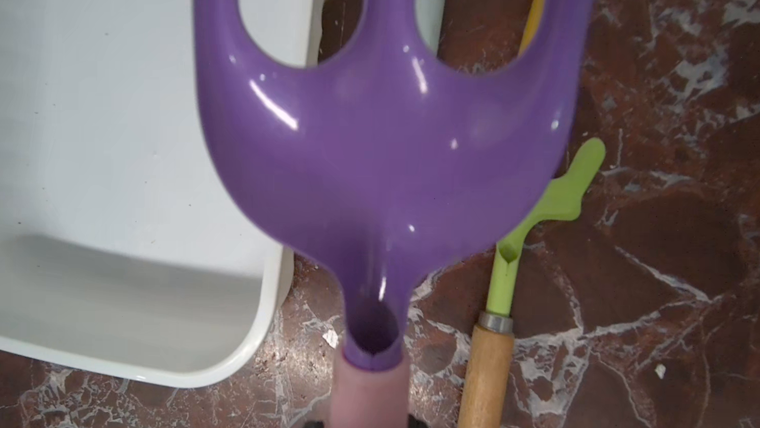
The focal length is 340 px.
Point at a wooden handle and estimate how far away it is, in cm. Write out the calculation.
Location: (486, 380)
Edges: (462, 397), (502, 404)
Size in the image = √((502 - 462)² + (404 - 397)²) = 41 px
True size ≈ 2.3 cm
Depth = focal length × true size / size in the image = 340 × 2.3 / 41 = 19.1 cm
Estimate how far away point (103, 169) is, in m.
0.246
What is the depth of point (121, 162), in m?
0.243
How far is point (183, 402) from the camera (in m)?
0.253
